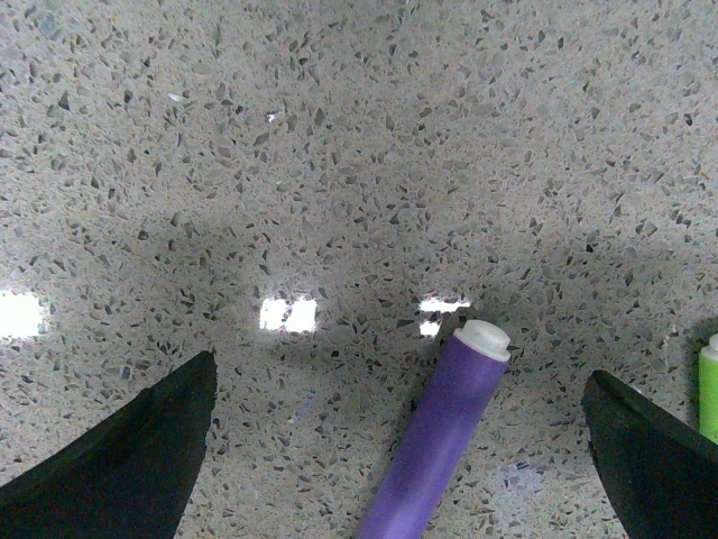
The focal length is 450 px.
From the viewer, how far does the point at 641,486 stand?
0.270 feet

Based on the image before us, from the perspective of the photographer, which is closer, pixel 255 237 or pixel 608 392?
pixel 608 392

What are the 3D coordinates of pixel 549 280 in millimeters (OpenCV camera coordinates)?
(50, 1, 118)

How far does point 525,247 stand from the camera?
0.384 feet

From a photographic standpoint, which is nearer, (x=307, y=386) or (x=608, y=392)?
(x=608, y=392)

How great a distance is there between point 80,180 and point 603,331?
0.466 feet

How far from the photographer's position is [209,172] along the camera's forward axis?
0.369 feet

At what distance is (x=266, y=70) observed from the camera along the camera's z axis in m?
0.110

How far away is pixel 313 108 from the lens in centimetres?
11.1

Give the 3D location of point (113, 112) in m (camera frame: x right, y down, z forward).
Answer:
(-0.061, -0.040, 0.110)

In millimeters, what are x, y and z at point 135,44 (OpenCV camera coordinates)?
(-55, -57, 109)

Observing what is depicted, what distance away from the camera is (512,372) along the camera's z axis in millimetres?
121

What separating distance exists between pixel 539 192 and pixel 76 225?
119 mm

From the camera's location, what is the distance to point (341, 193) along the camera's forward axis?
0.374ft

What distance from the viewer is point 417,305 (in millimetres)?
118

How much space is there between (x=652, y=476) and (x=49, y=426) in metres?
0.141

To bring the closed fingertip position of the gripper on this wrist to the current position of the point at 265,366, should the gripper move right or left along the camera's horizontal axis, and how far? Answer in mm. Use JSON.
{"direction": "left", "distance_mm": 34}

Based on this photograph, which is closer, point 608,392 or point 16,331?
point 608,392

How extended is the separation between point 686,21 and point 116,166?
14.8 cm

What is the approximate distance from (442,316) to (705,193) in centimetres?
7.6

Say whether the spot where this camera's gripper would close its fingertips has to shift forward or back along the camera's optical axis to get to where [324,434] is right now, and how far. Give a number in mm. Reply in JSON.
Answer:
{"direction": "forward", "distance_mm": 19}

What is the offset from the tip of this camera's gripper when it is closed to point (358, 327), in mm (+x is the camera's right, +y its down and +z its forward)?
(-9, -8, 16)

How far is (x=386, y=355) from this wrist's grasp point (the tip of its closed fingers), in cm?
1.8

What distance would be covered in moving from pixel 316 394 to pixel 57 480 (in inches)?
2.61

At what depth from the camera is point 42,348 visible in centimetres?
11.6
